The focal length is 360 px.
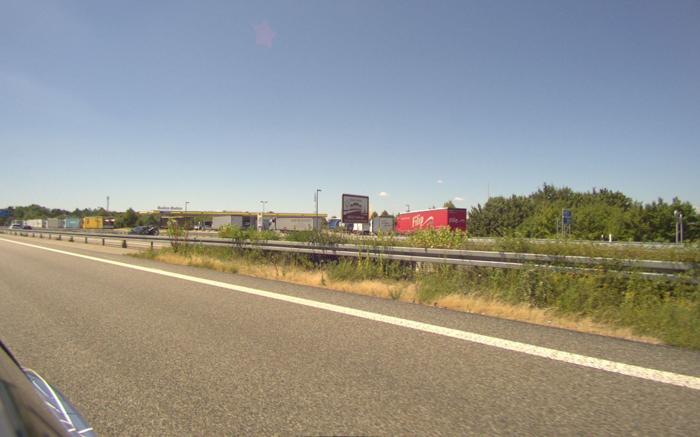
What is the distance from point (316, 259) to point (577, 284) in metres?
6.75

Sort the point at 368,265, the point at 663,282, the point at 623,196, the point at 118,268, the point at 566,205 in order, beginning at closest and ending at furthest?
the point at 663,282 → the point at 368,265 → the point at 118,268 → the point at 566,205 → the point at 623,196

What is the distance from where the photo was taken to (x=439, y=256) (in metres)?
7.97

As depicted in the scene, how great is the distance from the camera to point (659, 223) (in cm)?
3371

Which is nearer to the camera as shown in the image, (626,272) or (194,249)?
(626,272)

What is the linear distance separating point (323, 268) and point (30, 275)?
828cm

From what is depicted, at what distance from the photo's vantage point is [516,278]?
689 centimetres

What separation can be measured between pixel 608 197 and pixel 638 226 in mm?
10375

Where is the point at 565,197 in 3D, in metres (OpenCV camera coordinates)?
(28.51, -2.53, 46.89)

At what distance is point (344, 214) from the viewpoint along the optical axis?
3534 centimetres

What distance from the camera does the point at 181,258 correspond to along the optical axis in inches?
526

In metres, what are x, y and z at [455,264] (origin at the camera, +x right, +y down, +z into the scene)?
(2.42, 1.01, 7.92)

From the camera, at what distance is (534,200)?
49.6m

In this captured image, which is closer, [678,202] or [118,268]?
[118,268]

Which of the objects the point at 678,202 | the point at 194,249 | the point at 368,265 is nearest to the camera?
the point at 368,265

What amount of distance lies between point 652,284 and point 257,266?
961 cm

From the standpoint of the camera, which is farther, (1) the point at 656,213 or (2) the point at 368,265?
(1) the point at 656,213

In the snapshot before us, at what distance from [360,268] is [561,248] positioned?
429 centimetres

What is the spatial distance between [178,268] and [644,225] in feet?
134

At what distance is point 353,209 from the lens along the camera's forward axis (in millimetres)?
36388

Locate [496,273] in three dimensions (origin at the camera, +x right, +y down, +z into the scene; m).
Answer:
(3.19, 1.16, 7.67)

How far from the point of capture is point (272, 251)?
506 inches

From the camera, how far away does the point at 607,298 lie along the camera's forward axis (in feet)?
18.1
